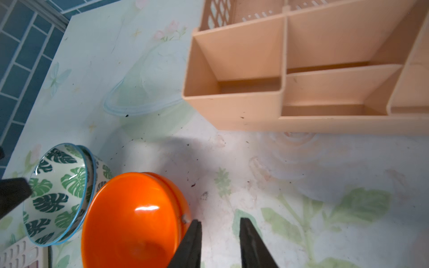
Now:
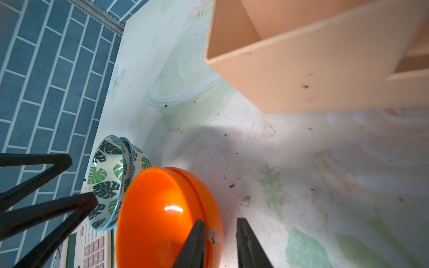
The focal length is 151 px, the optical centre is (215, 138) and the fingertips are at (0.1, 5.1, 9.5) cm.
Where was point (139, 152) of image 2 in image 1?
[99, 160]
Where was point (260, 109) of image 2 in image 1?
[215, 126]
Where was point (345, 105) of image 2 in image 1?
[265, 128]
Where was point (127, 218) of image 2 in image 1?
[95, 224]
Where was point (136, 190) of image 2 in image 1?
[108, 195]
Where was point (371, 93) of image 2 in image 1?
[275, 123]
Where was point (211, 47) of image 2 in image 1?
[186, 88]
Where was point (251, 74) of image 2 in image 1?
[212, 108]
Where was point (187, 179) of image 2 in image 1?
[163, 181]
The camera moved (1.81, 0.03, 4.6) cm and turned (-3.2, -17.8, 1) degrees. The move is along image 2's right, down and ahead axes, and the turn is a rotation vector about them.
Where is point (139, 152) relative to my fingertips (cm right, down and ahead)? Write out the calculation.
Same point in image 1: (99, 160)
Lens distortion: small
Corrected for the turn = (99, 160) rotated by (3.2, 17.8, -1) degrees = (162, 150)
Disparity in x = 162 − 139 = 23 px
Pixels from centre = 162 − 215 = -53 px
Depth = (focal length × move right − pixels from centre × move ahead) ÷ disparity = (151 × 1.81 − (-53) × 4.6) ÷ 23 = (273.31 − (-243.8)) ÷ 23 = 517.11 ÷ 23 = 22.5 cm
Right of the camera ≈ -11.5 cm
Down from the camera ≈ 2.0 cm
Offset = (right, down, depth) − fingertips = (-11.5, 2.0, 22.5) − (0.1, 5.1, 9.5) = (-11.6, -3.1, 13.0) cm
Would the fingertips close on that exact spot? no
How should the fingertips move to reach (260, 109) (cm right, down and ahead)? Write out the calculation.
Same point in image 1: (215, 126)
Lens distortion: small
Corrected for the turn = (215, 126) rotated by (3.2, 17.8, -1) degrees = (263, 116)
Disparity in y = 116 − 109 = 7 px, too small to triangulate
Estimated depth ≈ 14.3 cm
Right of the camera ≈ 4.3 cm
Down from the camera ≈ -2.6 cm
Offset = (right, down, depth) − fingertips = (4.3, -2.6, 14.3) − (0.1, 5.1, 9.5) = (4.2, -7.7, 4.8) cm
Would the fingertips close on that exact spot? no
